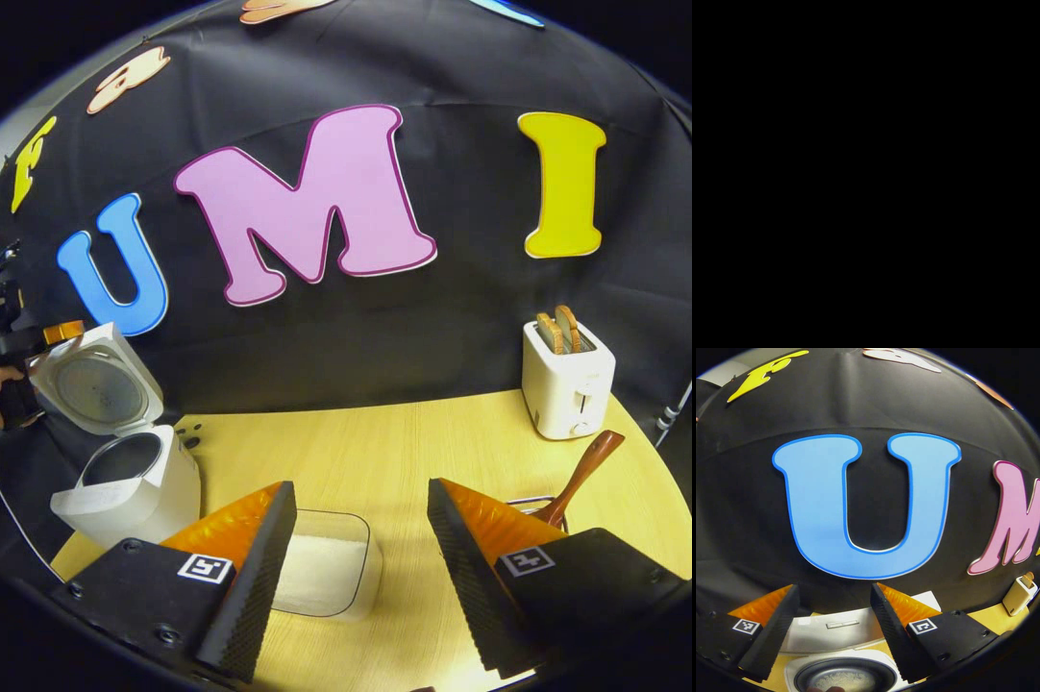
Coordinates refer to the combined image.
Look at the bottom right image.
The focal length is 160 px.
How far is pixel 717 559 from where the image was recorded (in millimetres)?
293

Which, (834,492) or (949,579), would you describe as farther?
(949,579)

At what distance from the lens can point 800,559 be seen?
0.976 feet

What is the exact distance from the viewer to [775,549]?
29.2cm

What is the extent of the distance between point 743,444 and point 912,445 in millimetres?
349

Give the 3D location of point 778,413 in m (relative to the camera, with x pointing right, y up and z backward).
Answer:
(-0.164, 0.255, -0.201)

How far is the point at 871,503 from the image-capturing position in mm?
257

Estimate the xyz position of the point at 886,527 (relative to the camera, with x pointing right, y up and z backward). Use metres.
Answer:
(0.033, -0.016, -0.269)

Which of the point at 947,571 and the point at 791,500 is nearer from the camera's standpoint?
the point at 791,500

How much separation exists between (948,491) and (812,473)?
24.2 centimetres

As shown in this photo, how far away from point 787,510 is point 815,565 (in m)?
0.142

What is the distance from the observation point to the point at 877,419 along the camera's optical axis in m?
0.214

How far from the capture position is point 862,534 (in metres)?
0.273

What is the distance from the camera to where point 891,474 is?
241 mm

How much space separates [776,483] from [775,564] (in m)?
0.220

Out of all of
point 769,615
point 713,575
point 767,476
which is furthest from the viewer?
point 713,575

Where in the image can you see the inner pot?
[845,677]

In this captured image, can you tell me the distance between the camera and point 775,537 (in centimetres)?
28.2
